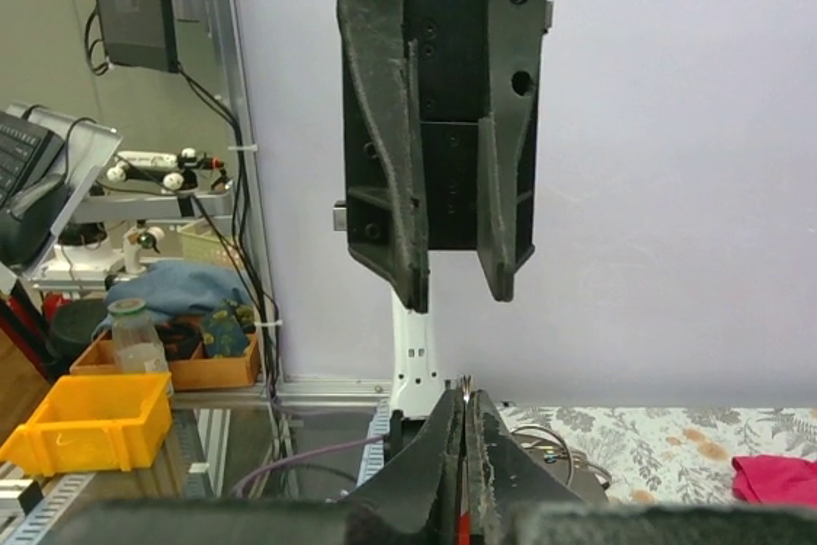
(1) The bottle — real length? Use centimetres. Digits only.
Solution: 10.4
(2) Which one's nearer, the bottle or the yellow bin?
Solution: yellow bin
